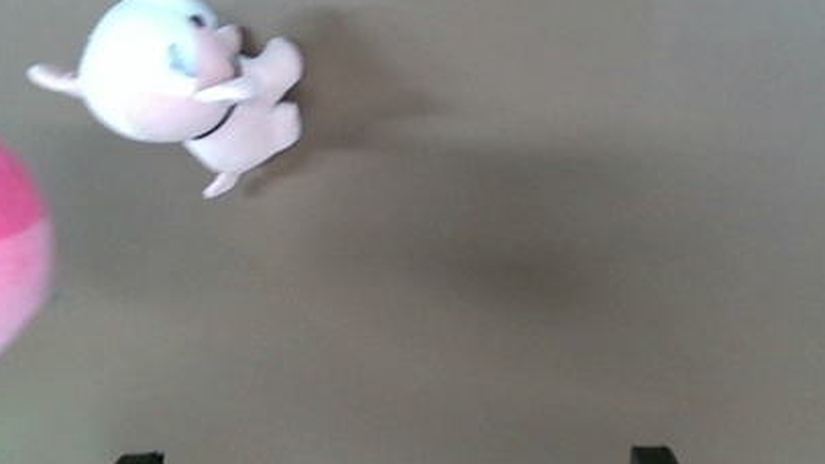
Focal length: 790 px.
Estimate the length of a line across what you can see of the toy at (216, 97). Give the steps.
Physical size: about 18.1 cm
Edge pixels: (100, 21), (289, 145)
Apparent size = sqrt((289 - 100)^2 + (145 - 21)^2) = 226 px
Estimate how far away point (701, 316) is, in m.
0.596
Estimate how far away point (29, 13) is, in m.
0.758
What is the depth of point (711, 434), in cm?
60.9
